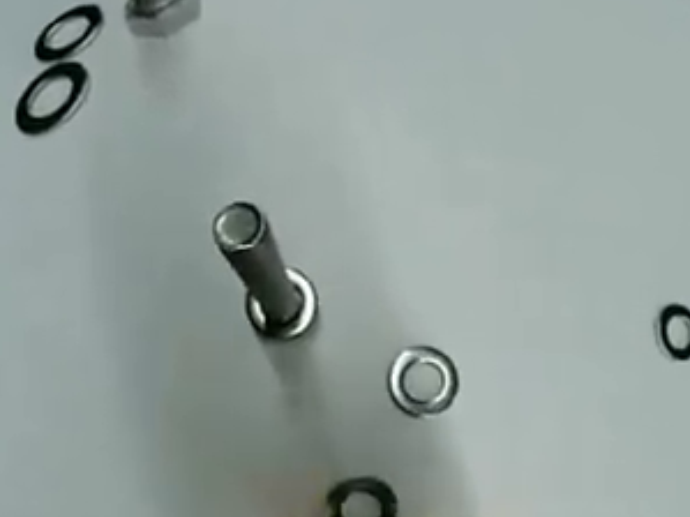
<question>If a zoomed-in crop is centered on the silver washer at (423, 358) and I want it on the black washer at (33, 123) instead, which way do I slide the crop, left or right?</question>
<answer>left</answer>
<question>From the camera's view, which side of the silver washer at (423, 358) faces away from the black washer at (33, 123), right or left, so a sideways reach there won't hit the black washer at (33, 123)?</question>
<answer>right</answer>
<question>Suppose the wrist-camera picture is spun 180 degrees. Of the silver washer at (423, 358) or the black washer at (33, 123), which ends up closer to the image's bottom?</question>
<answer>the black washer</answer>
